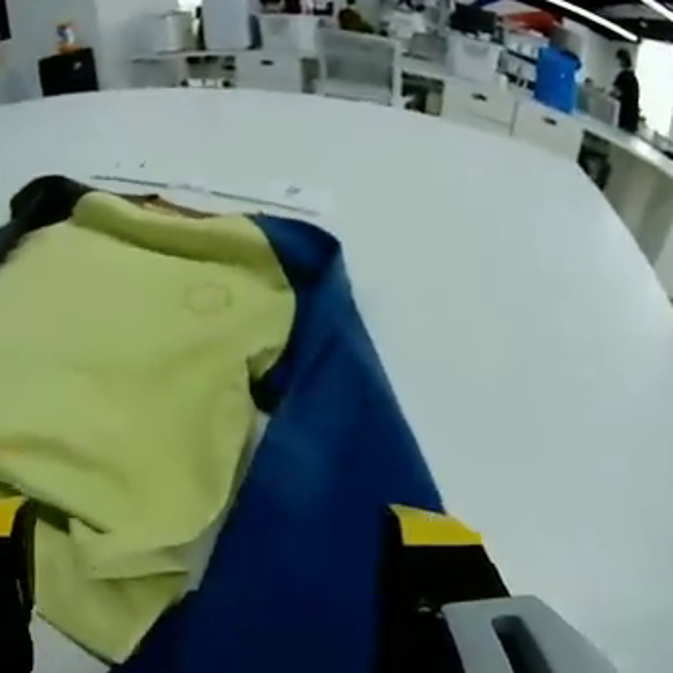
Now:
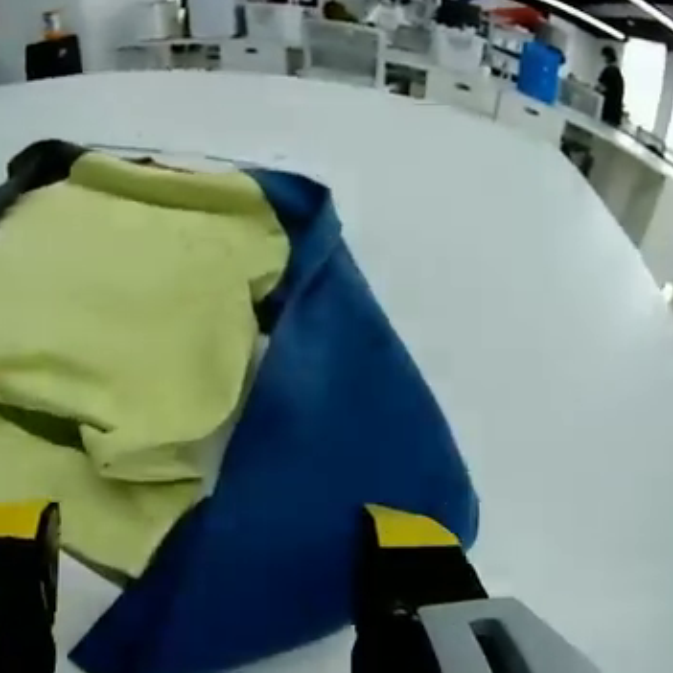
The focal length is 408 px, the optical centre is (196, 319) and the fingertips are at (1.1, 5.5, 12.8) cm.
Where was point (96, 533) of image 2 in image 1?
[85, 620]
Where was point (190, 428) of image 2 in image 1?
[179, 530]
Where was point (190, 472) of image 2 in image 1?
[178, 566]
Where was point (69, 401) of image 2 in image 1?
[63, 492]
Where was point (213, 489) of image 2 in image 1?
[200, 581]
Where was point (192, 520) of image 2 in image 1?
[178, 610]
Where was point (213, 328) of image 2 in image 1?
[208, 413]
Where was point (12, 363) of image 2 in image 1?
[7, 441]
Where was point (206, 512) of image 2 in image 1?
[193, 599]
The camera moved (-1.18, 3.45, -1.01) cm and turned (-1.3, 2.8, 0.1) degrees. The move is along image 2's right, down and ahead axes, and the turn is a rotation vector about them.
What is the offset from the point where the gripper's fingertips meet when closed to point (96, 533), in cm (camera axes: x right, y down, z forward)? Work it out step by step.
Match in image 1: (85, 620)
Lens distortion: too large to triangulate
Depth ~ 13.8 cm
Right of the camera ~ -3.8 cm
Down from the camera ~ 8.2 cm
From the fingertips = (right, down, depth) - fingertips = (-3.8, 8.2, 13.8) - (1.1, 5.5, 12.8) = (-4.9, 2.7, 1.0) cm
Between the fingers? no
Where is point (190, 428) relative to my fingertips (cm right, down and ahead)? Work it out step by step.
Match in image 1: (179, 530)
Lens distortion: too large to triangulate
Depth ~ 15.5 cm
Right of the camera ~ -0.2 cm
Down from the camera ~ 4.3 cm
From the fingertips = (right, down, depth) - fingertips = (-0.2, 4.3, 15.5) - (1.1, 5.5, 12.8) = (-1.3, -1.2, 2.7) cm
Between the fingers? no
